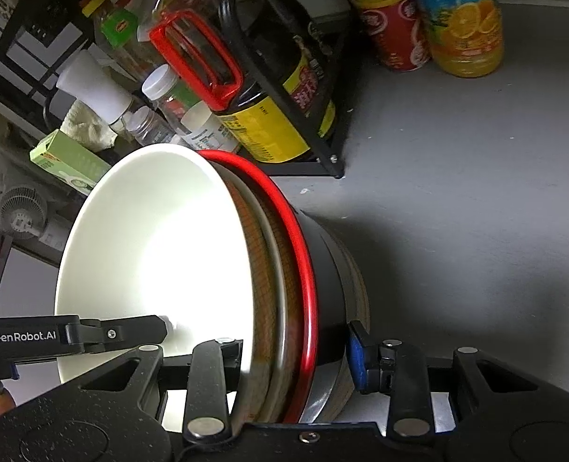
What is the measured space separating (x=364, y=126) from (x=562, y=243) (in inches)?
8.32

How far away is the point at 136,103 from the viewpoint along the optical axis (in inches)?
15.41

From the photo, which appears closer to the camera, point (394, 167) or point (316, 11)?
point (394, 167)

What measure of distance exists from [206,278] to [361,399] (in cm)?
13.6

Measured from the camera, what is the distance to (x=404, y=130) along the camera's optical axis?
0.296 meters

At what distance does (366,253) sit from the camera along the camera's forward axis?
0.864 ft

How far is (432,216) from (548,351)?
13.3 cm

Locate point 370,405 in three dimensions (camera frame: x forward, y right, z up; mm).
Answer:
(208, 57, -118)

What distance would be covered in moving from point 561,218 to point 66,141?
54.5 centimetres

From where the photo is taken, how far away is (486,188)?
0.232 metres

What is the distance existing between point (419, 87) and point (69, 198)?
52.98 inches

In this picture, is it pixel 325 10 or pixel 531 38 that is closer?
pixel 531 38

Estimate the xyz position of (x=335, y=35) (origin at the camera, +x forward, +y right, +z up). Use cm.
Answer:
(32.5, 5.0, 20.9)

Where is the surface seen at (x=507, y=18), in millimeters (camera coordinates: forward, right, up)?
(251, 222, 223)

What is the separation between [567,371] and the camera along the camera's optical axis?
149 millimetres

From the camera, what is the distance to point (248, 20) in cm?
22.3

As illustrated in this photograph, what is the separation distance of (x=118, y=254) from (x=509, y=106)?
323 millimetres

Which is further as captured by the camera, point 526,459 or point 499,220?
point 499,220

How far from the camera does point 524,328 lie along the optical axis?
177mm

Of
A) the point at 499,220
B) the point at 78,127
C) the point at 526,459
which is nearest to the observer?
the point at 526,459

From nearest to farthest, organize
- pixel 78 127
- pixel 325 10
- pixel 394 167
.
pixel 394 167 → pixel 325 10 → pixel 78 127

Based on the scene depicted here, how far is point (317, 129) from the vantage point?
27.2 cm

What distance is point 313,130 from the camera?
265mm
